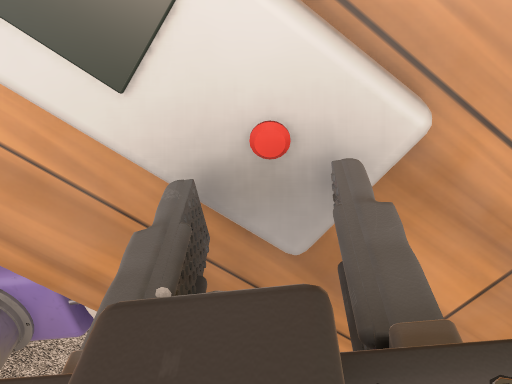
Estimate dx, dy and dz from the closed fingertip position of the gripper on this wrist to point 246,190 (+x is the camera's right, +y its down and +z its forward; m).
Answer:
(-0.008, -0.004, 0.022)

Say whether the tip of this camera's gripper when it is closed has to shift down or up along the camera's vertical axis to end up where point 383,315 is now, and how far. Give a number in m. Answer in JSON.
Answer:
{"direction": "down", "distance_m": 0.022}

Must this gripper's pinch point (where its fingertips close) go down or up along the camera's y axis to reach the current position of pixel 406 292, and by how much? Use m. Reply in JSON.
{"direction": "down", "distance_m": 0.018}

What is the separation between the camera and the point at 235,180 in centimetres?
17.8

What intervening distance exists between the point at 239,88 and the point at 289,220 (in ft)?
0.20

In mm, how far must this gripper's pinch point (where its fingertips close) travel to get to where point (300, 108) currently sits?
37

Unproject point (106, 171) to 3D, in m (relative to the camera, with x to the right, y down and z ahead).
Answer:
(-0.072, -0.010, 0.205)

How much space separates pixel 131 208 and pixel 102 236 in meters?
0.03

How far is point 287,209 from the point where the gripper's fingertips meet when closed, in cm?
2.8

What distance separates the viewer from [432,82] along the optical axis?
177 millimetres

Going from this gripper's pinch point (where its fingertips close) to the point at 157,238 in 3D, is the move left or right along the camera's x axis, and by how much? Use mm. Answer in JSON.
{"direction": "left", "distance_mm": 32}

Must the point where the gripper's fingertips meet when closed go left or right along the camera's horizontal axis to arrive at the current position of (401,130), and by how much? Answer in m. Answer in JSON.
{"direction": "right", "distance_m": 0.051}

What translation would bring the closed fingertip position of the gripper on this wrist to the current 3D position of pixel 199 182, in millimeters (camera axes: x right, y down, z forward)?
(-28, -8, 20)

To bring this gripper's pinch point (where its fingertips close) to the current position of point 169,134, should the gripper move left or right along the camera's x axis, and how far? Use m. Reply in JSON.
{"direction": "left", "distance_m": 0.038}

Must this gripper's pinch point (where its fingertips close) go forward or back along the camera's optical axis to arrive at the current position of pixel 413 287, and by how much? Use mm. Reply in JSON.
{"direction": "back", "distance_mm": 66}

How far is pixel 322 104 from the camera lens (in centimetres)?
15.9

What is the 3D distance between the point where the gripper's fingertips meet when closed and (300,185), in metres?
0.03

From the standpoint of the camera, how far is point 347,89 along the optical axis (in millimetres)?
156

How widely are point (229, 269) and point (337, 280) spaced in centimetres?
6.0

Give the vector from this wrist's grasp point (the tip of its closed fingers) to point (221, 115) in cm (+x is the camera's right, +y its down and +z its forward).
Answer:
(-1.7, -3.3, 0.4)
